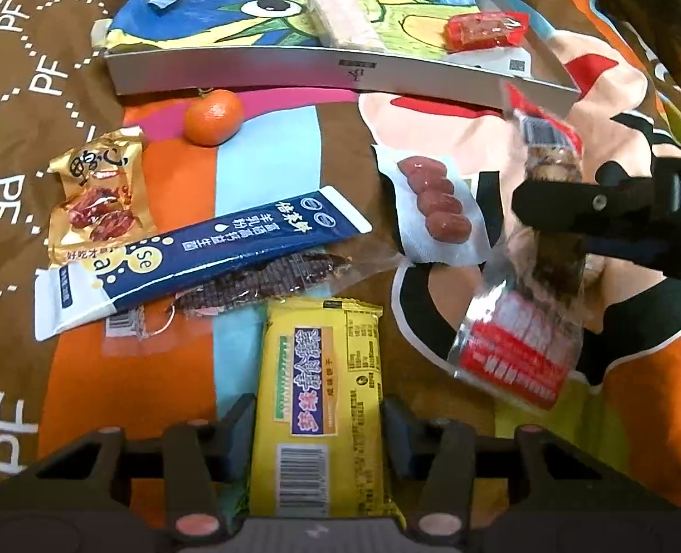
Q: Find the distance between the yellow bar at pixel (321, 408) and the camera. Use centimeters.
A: 13.3 centimeters
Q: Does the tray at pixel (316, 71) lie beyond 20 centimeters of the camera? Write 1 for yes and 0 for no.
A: 1
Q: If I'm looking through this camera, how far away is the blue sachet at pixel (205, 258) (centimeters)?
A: 18.0 centimeters
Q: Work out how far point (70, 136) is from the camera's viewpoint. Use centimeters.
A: 22.3 centimeters
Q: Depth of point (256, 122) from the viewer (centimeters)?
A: 24.3 centimeters
